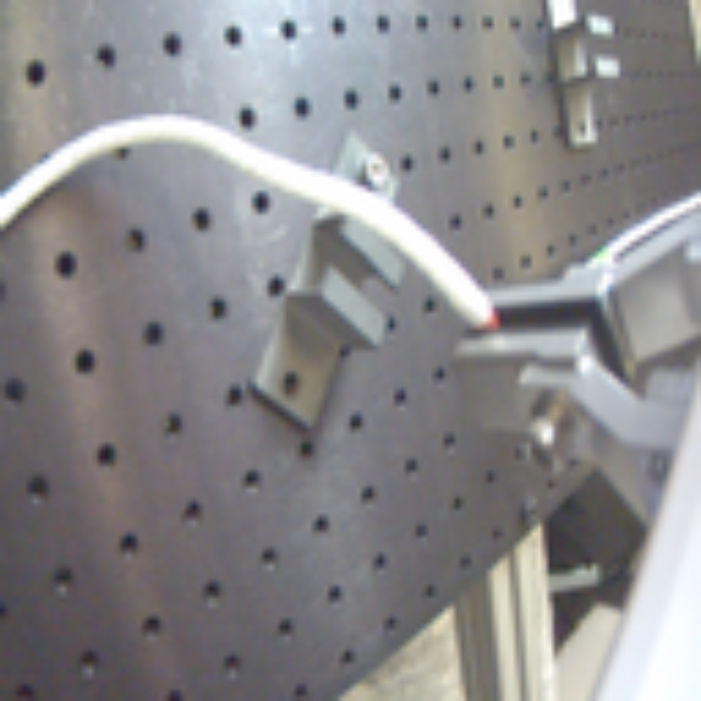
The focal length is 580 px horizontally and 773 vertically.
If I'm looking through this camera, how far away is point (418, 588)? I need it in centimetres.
Roughly 25.6 cm.
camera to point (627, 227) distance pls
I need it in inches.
Estimated at 14.4 in.
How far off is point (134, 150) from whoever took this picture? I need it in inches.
Around 7.0 in.
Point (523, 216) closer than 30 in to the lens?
yes
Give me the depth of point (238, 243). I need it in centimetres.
20.2 cm or so.
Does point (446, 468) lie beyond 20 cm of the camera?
yes
